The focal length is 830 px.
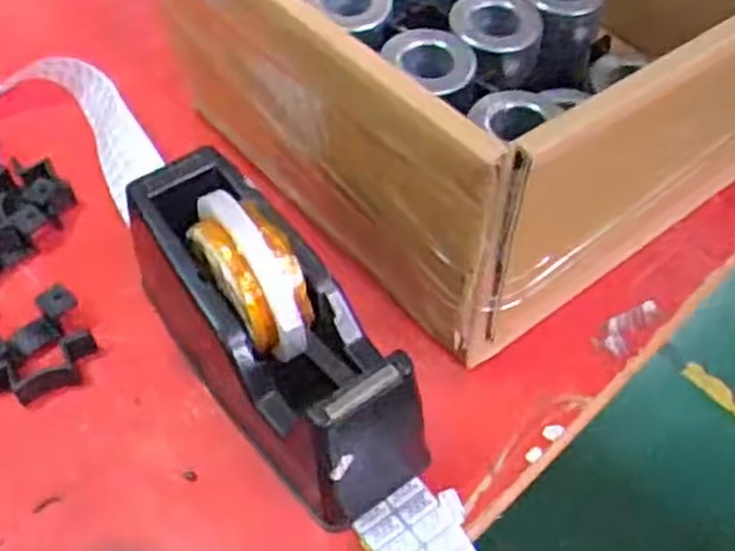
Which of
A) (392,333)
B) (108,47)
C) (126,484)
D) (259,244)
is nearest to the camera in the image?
(259,244)

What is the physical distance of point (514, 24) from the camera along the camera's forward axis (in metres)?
0.541

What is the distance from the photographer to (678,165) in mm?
451

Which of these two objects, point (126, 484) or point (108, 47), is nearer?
point (126, 484)

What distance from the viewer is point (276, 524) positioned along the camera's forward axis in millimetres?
432

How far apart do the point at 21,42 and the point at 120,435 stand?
380mm

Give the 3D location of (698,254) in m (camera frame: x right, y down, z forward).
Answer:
(0.213, -0.014, 0.528)

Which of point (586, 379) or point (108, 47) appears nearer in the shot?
point (586, 379)

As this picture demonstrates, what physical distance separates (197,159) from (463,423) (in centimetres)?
20.9

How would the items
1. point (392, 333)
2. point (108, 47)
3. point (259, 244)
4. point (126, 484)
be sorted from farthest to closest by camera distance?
point (108, 47), point (392, 333), point (126, 484), point (259, 244)

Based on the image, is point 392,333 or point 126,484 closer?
point 126,484

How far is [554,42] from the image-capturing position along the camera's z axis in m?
0.570

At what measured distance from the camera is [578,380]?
1.557ft

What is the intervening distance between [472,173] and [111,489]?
25.6 centimetres

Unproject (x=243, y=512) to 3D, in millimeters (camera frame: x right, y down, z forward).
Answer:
(-66, 125, 437)

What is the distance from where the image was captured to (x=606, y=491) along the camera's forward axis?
4.869ft

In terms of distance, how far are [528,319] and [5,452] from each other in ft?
0.992

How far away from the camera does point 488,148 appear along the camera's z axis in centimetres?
34.4

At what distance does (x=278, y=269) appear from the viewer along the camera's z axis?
401mm

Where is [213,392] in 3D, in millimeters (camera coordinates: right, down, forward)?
(-88, 67, 473)

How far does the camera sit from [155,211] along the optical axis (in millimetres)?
444

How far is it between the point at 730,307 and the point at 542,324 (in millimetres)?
1112

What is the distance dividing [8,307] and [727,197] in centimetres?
47.0
